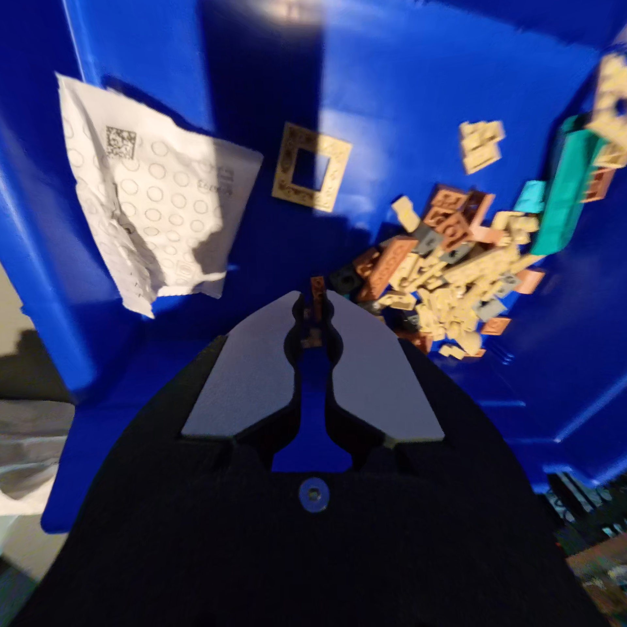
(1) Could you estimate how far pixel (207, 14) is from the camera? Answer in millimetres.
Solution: About 100 millimetres from the camera.
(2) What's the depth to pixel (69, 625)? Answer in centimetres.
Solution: Looks like 3.6 centimetres.
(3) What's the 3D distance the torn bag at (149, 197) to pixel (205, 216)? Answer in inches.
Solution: Estimated: 0.9 inches.
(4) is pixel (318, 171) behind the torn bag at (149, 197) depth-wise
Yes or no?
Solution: yes
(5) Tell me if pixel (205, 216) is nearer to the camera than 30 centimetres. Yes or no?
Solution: yes
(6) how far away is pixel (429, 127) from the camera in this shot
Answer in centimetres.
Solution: 12.8 centimetres.
